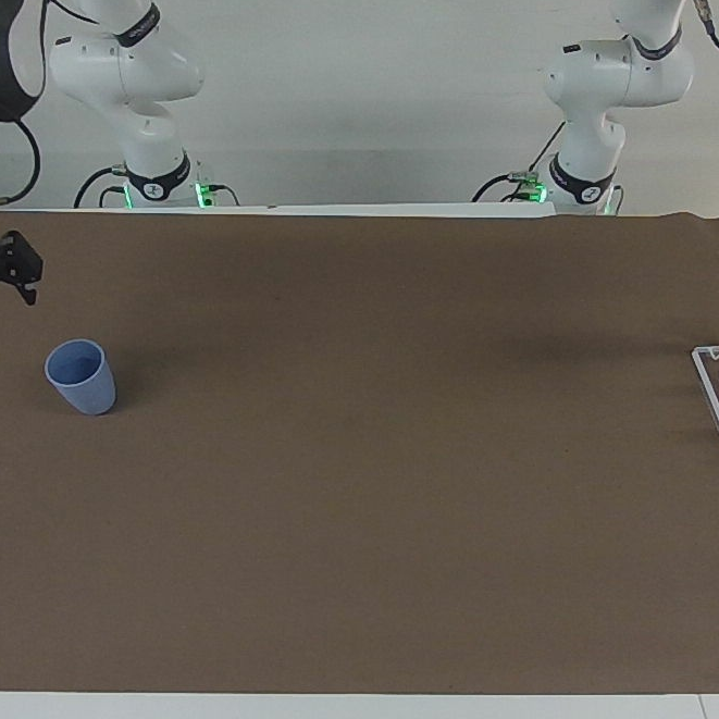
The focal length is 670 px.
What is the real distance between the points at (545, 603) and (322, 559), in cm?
28.9
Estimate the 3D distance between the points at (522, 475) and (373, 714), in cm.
36.6
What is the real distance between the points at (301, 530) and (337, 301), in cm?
39.4
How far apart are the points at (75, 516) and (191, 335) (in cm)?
32.3
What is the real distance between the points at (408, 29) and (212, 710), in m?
1.480
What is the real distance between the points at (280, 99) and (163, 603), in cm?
133.5
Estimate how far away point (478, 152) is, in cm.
192.5
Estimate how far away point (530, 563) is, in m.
0.875
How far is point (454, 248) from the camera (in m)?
1.202
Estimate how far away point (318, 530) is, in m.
0.895
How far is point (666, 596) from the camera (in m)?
0.847
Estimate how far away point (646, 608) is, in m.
0.840
